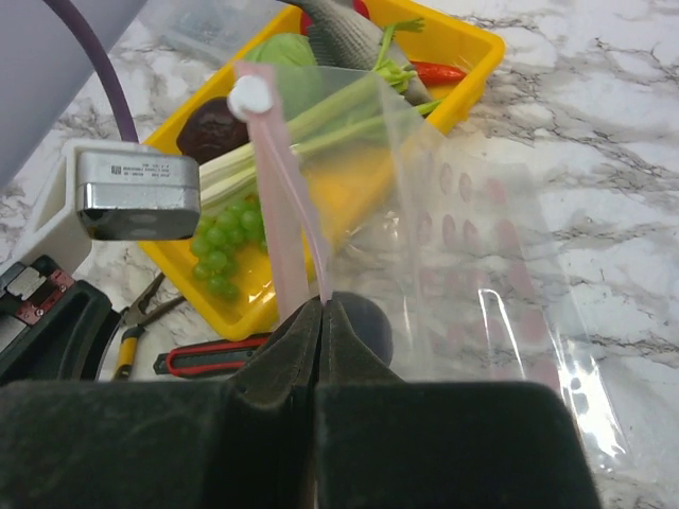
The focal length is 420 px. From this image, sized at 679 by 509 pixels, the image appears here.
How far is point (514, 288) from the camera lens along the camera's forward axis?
0.360 m

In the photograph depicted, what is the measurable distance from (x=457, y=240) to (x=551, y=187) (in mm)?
101

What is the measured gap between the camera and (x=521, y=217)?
0.383 meters

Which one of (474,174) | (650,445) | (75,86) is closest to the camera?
(650,445)

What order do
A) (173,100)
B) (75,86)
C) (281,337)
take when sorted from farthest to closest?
(75,86) > (173,100) > (281,337)

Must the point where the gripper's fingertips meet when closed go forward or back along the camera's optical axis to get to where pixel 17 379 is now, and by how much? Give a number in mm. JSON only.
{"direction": "back", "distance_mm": 28}

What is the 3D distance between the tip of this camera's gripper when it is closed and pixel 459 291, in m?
0.249

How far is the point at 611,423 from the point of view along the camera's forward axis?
30.7cm

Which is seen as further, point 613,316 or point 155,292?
point 155,292

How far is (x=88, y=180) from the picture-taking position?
5.74 inches

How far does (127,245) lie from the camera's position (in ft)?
1.567

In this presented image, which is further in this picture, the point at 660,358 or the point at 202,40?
the point at 202,40

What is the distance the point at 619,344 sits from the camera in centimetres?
32.6

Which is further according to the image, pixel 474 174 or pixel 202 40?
pixel 202 40

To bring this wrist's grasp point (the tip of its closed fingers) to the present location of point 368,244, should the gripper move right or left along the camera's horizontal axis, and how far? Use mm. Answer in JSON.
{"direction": "right", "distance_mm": 31}

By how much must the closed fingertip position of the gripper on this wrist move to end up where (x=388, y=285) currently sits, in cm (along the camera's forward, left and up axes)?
(24.0, -4.9, -0.7)

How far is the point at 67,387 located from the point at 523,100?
481mm

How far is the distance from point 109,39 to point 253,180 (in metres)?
0.472

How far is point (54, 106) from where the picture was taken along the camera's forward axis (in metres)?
0.632

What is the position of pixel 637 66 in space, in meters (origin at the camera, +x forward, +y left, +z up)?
(0.415, -0.297, 0.192)

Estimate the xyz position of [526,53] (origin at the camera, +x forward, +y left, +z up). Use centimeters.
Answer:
(45.2, -20.2, 22.3)

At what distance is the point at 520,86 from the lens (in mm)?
437

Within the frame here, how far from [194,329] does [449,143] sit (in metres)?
0.316

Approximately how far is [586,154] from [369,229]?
0.218 meters

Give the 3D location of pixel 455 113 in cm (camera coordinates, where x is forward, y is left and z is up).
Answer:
(40.6, -11.1, 14.0)

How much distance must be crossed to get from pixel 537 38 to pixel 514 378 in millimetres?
369

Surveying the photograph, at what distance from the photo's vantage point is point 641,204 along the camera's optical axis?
0.363 metres
